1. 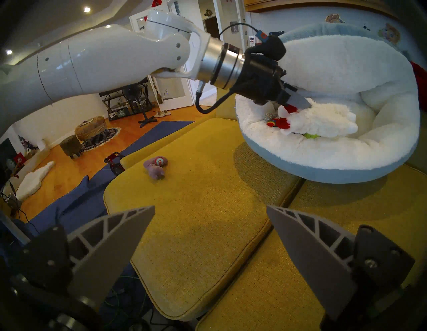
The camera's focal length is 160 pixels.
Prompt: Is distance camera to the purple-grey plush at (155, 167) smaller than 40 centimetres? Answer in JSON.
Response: {"answer": false}

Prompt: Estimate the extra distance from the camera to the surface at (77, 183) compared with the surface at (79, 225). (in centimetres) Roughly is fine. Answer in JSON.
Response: {"answer_cm": 63}

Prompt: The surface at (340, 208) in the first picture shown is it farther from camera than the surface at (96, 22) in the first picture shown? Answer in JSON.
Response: {"answer": false}

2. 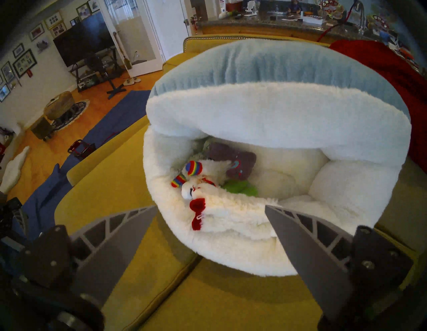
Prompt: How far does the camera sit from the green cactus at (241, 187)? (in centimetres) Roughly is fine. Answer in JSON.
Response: {"answer_cm": 36}

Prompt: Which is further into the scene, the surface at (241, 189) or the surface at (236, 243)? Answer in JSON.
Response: {"answer": "surface at (241, 189)"}

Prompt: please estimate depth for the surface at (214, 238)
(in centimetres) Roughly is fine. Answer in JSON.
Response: {"answer_cm": 28}

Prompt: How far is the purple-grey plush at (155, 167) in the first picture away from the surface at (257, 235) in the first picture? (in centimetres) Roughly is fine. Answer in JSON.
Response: {"answer_cm": 37}

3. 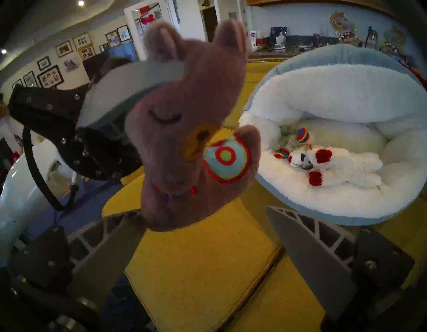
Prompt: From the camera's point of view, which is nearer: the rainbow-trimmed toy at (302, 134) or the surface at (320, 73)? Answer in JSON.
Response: {"answer": "surface at (320, 73)"}

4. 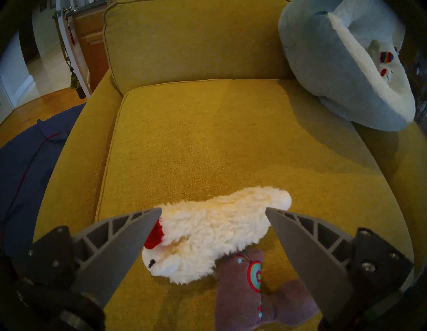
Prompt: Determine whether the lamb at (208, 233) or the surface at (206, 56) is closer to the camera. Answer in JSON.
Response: {"answer": "lamb at (208, 233)"}

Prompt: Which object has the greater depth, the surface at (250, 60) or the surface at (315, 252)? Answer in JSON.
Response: {"answer": "surface at (250, 60)"}

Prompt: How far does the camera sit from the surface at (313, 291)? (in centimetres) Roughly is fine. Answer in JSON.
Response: {"answer_cm": 6}

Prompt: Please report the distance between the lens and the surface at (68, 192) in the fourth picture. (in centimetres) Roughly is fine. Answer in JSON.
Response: {"answer_cm": 25}

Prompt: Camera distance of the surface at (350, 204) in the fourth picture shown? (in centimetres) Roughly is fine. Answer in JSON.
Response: {"answer_cm": 23}

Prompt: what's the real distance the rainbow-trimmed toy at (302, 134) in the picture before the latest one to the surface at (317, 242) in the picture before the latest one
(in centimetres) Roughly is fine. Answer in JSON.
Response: {"answer_cm": 33}

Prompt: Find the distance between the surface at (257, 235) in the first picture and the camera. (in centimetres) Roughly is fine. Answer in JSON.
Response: {"answer_cm": 37}

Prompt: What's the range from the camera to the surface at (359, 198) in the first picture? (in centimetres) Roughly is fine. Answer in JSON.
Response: {"answer_cm": 32}

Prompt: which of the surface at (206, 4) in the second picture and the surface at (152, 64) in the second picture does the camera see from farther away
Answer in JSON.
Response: {"answer": "surface at (152, 64) in the second picture"}

